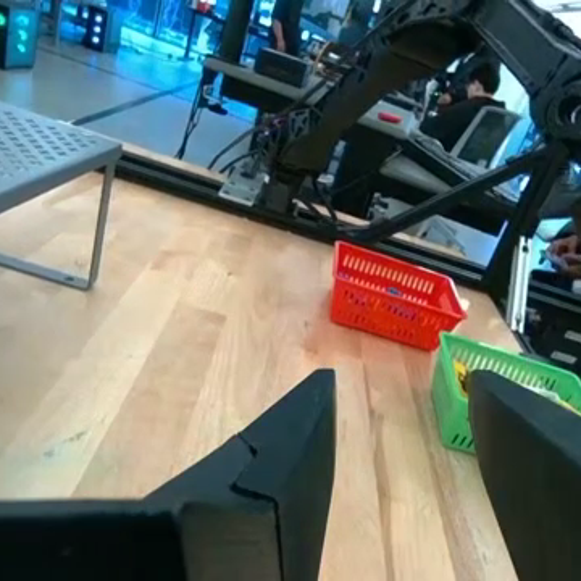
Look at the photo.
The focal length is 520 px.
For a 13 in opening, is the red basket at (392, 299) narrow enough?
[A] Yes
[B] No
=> [A]
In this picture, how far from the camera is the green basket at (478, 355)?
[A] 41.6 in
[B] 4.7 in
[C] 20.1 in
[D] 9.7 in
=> [C]
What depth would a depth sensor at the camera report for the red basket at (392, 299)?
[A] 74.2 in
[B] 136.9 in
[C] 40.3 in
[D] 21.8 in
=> [D]
